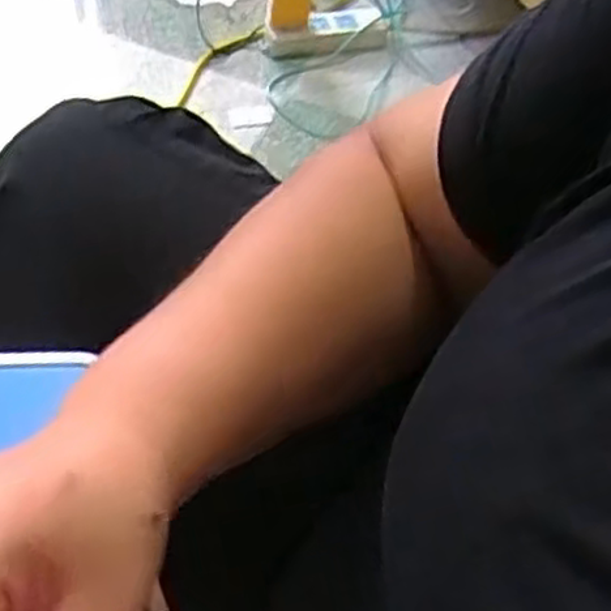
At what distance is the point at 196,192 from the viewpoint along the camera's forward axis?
0.447 metres

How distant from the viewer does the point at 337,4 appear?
1367 millimetres

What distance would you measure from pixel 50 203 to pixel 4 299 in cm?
5.3

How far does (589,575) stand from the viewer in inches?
8.25

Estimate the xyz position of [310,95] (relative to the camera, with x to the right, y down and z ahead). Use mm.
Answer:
(3, -283, 1256)

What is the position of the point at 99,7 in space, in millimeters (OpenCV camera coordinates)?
(-308, -440, 1346)

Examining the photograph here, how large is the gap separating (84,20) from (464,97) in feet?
3.659

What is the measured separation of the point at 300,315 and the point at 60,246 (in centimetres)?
16.5

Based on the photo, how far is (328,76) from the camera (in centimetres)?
128.0

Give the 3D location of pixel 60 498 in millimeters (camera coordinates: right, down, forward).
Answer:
(-63, 49, 223)

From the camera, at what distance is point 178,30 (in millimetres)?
1330

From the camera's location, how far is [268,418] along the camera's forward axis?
1.017 feet

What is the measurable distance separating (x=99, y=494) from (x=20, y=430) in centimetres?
17.9

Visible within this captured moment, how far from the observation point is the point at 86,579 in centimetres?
21.9

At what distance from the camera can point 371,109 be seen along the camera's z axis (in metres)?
1.261

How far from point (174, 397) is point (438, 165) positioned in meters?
0.145

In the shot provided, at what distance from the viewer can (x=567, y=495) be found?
0.221m
